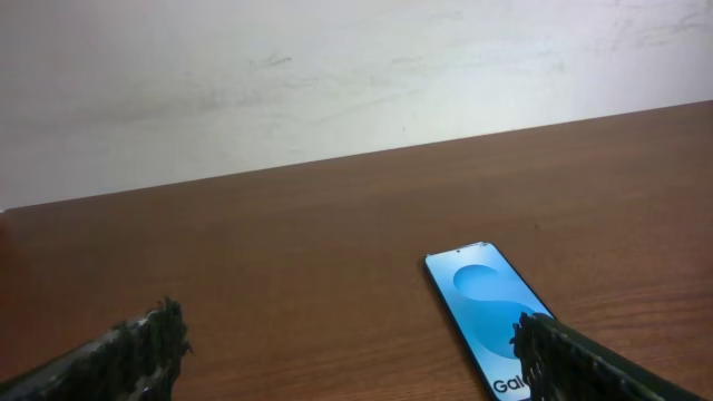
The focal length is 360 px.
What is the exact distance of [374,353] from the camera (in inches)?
11.31

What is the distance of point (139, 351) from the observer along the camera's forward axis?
3.11 inches

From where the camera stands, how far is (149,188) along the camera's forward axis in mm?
622

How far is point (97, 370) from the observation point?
0.066m

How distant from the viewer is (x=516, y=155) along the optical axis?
0.554 meters

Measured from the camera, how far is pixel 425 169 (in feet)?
1.813

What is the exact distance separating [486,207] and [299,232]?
0.233m

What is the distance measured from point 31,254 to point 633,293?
701 millimetres

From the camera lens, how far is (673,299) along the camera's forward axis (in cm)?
29.5

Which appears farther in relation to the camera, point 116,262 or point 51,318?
point 116,262

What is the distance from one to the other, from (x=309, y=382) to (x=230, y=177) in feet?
1.414

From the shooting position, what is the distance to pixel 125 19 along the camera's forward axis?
50.5cm

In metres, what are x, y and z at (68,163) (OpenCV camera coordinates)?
(-0.480, -0.064, 0.596)

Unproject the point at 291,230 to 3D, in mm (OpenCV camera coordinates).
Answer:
(-83, 36, 456)

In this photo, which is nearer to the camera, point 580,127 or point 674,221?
point 674,221

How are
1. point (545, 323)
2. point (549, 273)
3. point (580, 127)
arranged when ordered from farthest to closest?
point (580, 127)
point (549, 273)
point (545, 323)

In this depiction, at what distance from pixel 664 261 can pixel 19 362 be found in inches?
23.55

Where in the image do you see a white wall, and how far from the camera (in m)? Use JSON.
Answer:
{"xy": [333, 77], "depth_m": 0.568}
